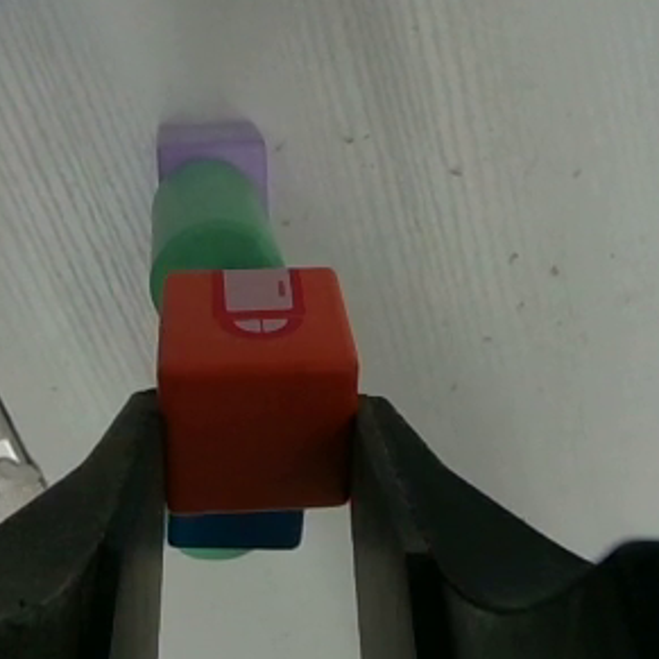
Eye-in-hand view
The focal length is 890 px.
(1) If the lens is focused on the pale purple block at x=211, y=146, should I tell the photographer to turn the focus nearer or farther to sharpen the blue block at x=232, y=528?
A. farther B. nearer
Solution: B
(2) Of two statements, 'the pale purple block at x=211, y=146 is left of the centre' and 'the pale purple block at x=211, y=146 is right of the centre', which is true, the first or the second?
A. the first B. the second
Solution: A
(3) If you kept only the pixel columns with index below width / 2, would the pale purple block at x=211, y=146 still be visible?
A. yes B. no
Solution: A
